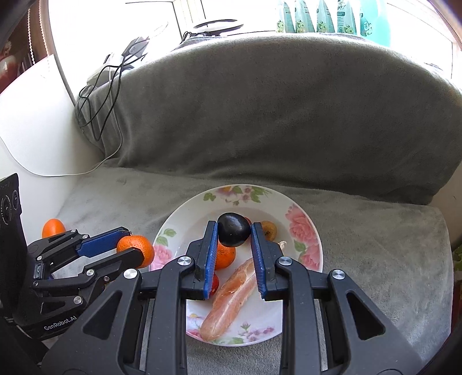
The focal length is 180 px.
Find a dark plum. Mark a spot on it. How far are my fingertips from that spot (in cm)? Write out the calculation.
Where the fingertips would meet: at (233, 231), depth ~ 12.9 cm
Dark plum: at (233, 233), depth ~ 11.3 cm
Ahead = object depth - fingertip depth = 11.3 - 12.9 = -1.6 cm
Right of the fingertips ~ 0.0 cm
Down from the fingertips ~ -0.3 cm
Distance = sqrt(ahead**2 + right**2 + down**2) = sqrt((-1.6)**2 + 0.0**2 + (-0.3)**2) = 1.6 cm
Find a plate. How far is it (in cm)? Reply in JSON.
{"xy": [305, 230], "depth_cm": 16.4}
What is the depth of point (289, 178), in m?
0.249
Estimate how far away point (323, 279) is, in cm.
6.5
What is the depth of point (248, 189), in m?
0.213
